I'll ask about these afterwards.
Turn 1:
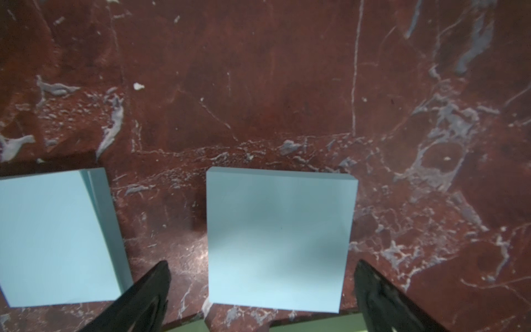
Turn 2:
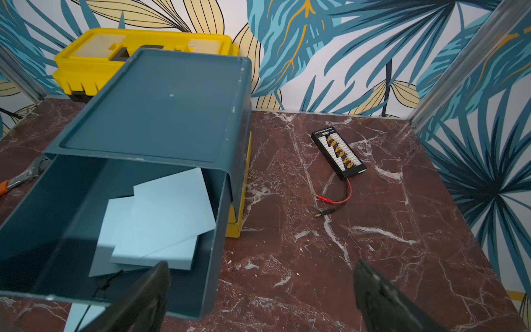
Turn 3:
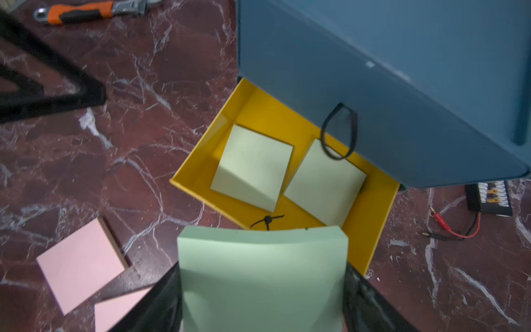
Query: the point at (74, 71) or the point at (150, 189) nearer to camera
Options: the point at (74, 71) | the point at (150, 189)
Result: the point at (74, 71)
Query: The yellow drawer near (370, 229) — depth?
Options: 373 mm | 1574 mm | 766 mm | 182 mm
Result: 182 mm
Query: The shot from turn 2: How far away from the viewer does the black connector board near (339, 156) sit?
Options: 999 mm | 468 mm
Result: 468 mm
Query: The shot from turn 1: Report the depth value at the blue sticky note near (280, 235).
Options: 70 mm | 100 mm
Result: 100 mm
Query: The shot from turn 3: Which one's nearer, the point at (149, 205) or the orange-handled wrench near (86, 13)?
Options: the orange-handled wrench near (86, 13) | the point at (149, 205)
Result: the point at (149, 205)
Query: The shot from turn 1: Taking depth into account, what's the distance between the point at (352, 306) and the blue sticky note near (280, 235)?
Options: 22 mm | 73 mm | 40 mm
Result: 73 mm
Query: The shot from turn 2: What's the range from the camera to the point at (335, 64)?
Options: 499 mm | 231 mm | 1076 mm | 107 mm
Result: 499 mm
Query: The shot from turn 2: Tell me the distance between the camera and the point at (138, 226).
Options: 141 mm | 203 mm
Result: 203 mm
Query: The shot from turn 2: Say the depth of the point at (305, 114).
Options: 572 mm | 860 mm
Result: 572 mm
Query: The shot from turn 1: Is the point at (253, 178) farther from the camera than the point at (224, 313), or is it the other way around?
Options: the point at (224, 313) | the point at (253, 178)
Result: the point at (224, 313)
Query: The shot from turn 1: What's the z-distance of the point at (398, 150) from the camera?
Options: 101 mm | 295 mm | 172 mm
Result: 101 mm
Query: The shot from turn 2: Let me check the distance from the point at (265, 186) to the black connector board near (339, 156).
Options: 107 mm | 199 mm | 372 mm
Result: 199 mm
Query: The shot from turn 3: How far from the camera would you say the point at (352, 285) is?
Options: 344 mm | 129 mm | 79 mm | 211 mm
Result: 79 mm
